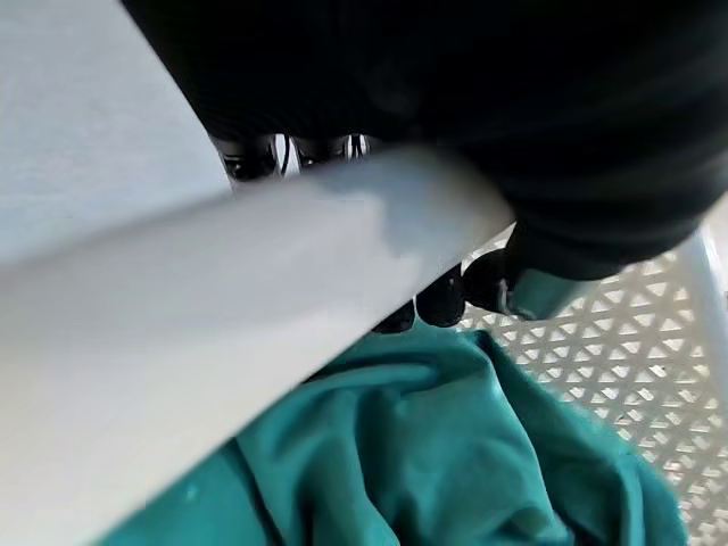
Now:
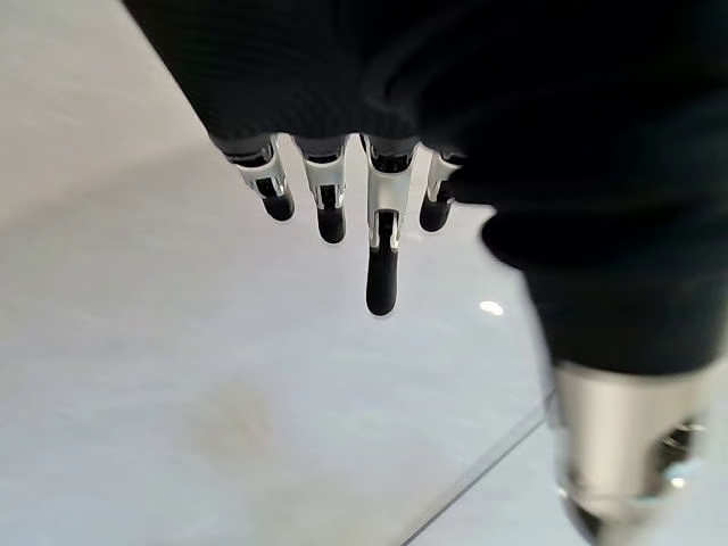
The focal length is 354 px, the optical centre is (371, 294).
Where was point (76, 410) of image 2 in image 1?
out of view
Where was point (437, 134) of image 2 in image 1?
on the gripper
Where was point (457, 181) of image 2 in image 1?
on the gripper
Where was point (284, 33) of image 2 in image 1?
on the gripper
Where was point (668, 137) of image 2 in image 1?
on the gripper
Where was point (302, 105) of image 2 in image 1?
on the gripper
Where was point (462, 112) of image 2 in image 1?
on the gripper
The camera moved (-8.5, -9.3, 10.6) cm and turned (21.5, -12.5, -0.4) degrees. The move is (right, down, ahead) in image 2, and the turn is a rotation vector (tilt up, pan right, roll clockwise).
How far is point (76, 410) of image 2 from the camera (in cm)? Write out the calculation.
Match in image 1: out of view, so can't triangulate
Depth ≈ 49.2 cm
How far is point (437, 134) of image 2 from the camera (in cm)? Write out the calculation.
Match in image 1: it moves with the camera, so can't triangulate
Depth ≈ 6.3 cm
